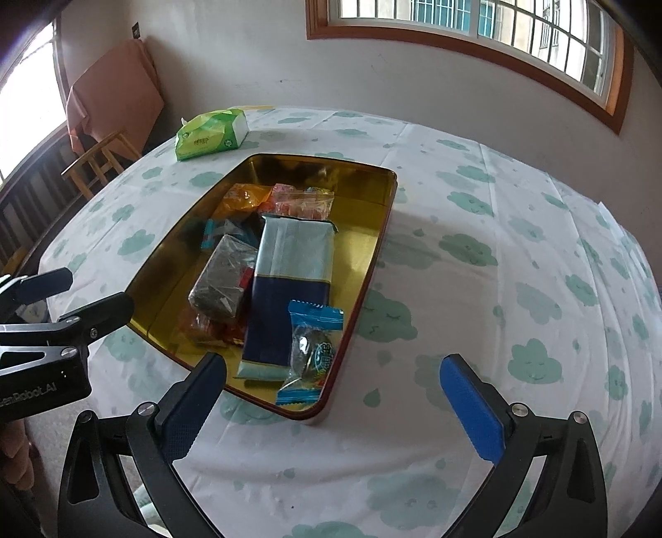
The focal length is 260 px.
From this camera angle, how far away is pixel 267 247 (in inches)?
7.03

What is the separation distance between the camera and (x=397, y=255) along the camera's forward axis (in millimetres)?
236

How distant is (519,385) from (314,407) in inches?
6.60

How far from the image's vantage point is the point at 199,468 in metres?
0.12

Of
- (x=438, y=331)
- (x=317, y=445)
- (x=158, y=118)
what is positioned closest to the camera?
(x=317, y=445)

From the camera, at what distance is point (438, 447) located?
0.13 meters

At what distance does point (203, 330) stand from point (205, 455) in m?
0.09

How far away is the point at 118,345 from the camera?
178 mm

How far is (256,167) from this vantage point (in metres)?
0.28

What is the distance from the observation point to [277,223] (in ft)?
0.60

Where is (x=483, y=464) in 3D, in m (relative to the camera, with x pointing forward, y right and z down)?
(0.121, 0.107, 0.130)

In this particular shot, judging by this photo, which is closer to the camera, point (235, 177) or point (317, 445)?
point (317, 445)

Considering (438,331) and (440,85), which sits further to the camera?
(440,85)

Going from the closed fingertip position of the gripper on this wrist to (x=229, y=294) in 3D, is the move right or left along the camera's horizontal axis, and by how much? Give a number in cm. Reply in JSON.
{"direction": "left", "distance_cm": 7.1}

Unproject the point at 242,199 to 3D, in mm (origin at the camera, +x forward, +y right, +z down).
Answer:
(239, -91, -82)

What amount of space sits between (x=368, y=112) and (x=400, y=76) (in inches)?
10.17

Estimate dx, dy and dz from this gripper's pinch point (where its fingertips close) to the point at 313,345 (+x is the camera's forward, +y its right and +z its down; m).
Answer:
(0.017, -0.012, 0.002)

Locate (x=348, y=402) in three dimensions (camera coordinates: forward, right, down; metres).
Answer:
(0.159, 0.012, 0.083)

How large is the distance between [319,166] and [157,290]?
0.21 meters

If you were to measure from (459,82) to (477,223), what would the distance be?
96.9 cm

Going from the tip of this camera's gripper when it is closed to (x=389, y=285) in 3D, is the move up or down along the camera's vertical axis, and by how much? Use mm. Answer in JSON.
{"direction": "up", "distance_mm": 32}

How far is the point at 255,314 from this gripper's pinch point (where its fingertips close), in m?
0.07

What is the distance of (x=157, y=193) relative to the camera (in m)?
0.33

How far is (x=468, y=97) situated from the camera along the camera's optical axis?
0.76 m

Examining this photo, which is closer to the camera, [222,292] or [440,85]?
[222,292]

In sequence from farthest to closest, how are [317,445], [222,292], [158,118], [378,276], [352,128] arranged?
1. [158,118]
2. [352,128]
3. [378,276]
4. [222,292]
5. [317,445]

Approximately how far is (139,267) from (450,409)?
0.34 m
